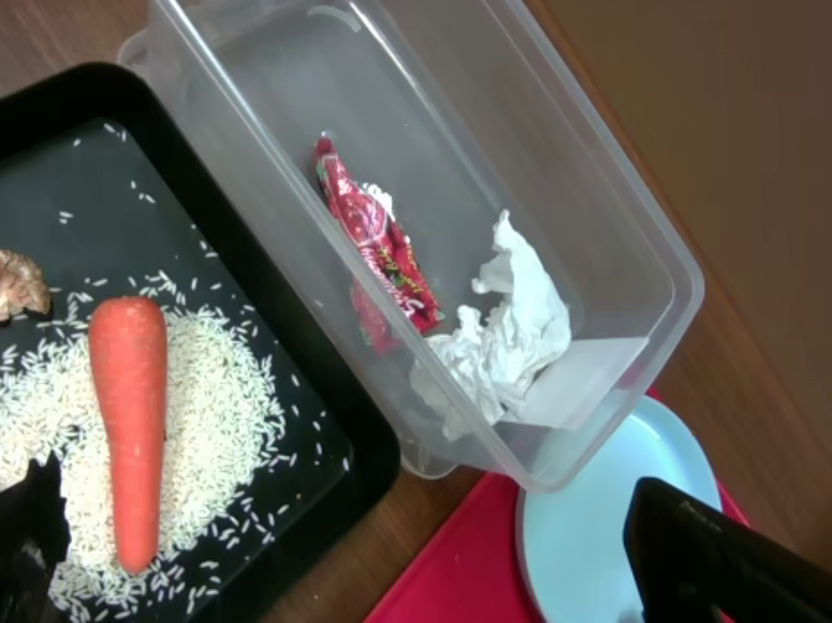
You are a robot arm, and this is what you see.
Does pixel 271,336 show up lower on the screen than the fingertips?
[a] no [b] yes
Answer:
[a] no
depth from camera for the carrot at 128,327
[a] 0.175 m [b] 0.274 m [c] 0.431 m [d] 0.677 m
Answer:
[b] 0.274 m
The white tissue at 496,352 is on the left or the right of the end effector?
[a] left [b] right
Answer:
[b] right
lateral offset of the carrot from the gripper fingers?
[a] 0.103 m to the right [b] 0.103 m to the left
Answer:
[b] 0.103 m to the left
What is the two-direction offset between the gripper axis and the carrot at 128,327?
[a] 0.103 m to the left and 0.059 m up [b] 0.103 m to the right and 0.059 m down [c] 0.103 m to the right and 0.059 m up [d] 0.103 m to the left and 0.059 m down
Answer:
[d] 0.103 m to the left and 0.059 m down
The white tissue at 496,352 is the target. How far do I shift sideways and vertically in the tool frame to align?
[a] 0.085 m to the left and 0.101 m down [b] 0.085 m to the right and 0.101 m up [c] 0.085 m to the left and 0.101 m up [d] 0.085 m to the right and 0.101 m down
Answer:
[d] 0.085 m to the right and 0.101 m down
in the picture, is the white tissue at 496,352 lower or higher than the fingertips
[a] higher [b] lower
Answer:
[a] higher
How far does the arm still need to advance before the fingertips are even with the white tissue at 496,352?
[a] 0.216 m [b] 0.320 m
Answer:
[a] 0.216 m
